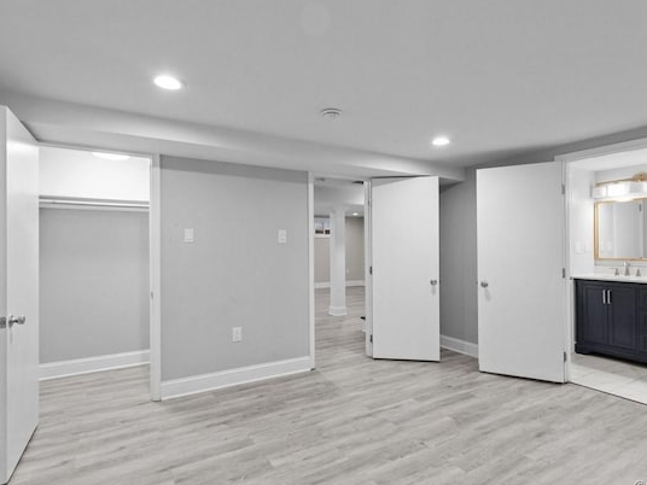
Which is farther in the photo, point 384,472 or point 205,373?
point 205,373

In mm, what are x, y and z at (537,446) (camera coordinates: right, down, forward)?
(1339, 1280, 2407)

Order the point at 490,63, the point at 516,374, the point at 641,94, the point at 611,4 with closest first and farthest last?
the point at 611,4, the point at 490,63, the point at 641,94, the point at 516,374

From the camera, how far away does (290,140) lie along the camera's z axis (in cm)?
339

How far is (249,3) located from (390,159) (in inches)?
106

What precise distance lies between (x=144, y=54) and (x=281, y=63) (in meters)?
0.68

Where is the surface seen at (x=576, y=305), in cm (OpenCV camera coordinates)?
(307, 77, 467)

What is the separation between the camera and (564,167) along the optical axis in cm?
360

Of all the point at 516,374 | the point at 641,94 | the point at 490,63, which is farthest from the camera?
the point at 516,374

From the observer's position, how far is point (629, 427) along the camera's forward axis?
2676mm

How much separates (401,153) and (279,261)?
1.66 metres

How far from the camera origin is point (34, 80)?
7.15 ft

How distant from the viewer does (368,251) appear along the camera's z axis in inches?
174

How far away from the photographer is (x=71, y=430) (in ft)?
8.71

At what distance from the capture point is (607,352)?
4.35 meters

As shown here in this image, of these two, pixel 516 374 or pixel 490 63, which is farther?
pixel 516 374

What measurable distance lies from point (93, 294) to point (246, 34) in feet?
11.0

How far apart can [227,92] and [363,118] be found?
1030mm

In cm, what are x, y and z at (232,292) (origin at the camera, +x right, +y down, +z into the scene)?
(-85, 47, 359)

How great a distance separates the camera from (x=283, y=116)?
111 inches

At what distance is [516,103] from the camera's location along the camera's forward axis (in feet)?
8.50

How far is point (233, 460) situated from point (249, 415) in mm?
604

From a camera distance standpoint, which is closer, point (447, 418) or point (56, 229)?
point (447, 418)
